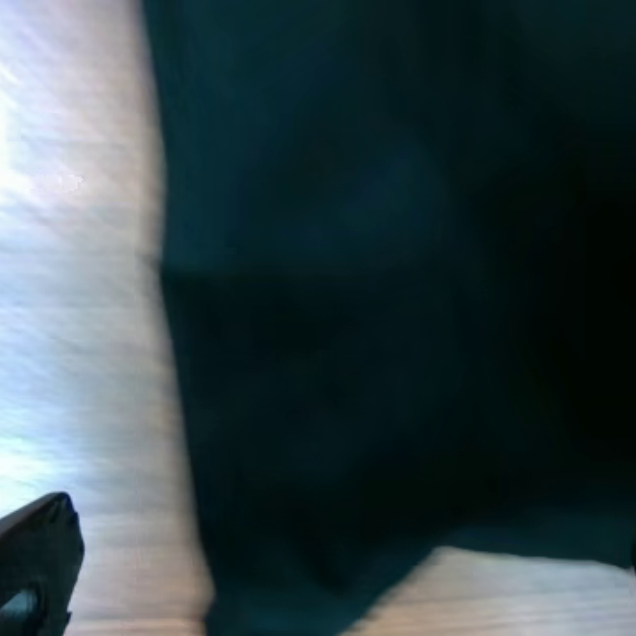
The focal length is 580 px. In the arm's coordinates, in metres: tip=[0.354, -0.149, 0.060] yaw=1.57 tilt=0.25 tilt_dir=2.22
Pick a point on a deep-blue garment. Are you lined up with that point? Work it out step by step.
Deep-blue garment: at (534, 205)
Spot straight below the gripper: (309, 365)
Error right in the picture ≈ 0.062 m
Error up in the picture ≈ 0.044 m
Picture right, in the arm's axes = (cos(yaw), sin(yaw)) = (cos(1.57), sin(1.57)) = (0.001, 1.000)
Picture up, in the arm's axes = (-sin(yaw), cos(yaw)) = (-1.000, 0.001)
Move = error right × picture right + error up × picture up = 0.062 × (0.001, 1.000) + 0.044 × (-1.000, 0.001) = (-0.044, 0.062) m
Target = tip + move = (0.354, -0.149) + (-0.044, 0.062) = (0.310, -0.087) m
Distance to move = √((-0.044)² + 0.062²) = 0.076 m
Lined up (within 0.02 m)? 0.076 ≥ 0.02, so no
